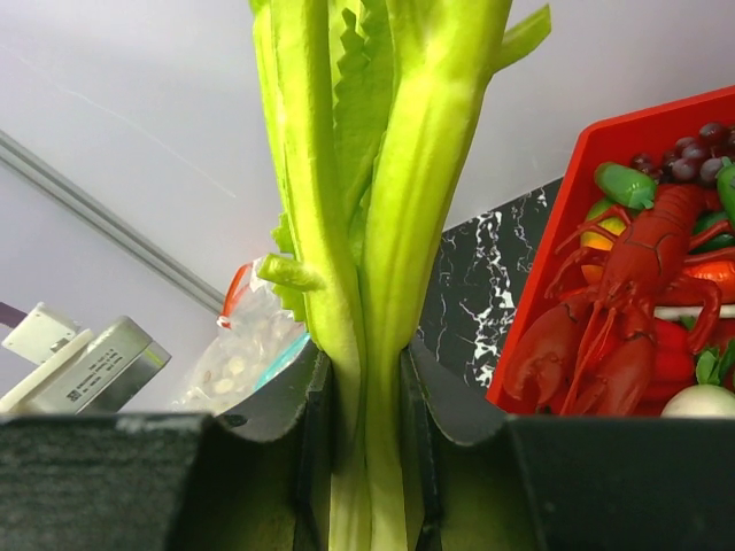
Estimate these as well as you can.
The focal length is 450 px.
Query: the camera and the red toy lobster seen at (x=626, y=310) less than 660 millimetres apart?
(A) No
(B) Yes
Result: B
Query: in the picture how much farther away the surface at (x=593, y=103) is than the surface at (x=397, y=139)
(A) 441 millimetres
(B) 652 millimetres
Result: A
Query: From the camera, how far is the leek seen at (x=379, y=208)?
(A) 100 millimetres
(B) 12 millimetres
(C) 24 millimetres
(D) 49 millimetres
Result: A
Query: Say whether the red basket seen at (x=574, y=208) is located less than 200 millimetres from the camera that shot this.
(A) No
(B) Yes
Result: A
